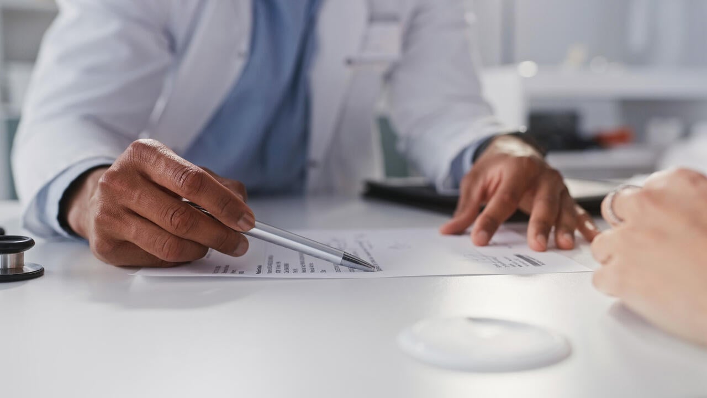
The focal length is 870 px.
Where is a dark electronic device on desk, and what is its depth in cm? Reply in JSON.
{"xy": [448, 203], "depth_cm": 76.8}
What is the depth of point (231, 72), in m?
0.90
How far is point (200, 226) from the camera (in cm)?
51.9
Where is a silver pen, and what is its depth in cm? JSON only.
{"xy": [302, 244], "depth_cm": 51.9}
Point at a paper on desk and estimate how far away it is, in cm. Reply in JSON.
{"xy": [383, 256], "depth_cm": 56.0}
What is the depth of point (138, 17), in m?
0.80
